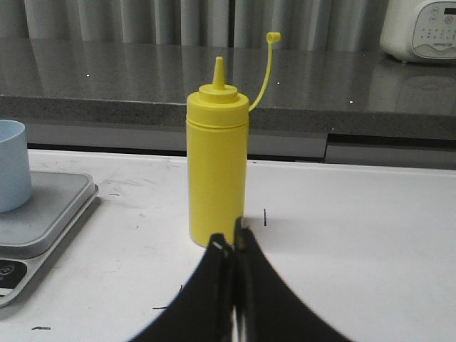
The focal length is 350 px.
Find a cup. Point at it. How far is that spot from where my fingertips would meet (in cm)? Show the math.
Where the fingertips would meet: at (234, 258), depth: about 11.7 cm
Cup: at (15, 167), depth: about 36.3 cm
Forward = object depth - fingertip depth = 36.3 - 11.7 = 24.6 cm
Right of the fingertips: about -21.9 cm
Down from the fingertips: about -2.7 cm
Distance = sqrt(forward^2 + right^2 + down^2) = sqrt(24.6^2 + (-21.9)^2 + (-2.7)^2) = 33.0 cm
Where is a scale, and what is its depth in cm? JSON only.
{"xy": [33, 228], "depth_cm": 35.8}
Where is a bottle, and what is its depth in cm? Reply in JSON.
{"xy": [217, 108], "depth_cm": 31.5}
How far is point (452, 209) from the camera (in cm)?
47.3
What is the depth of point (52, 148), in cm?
62.3
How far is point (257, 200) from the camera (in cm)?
48.4
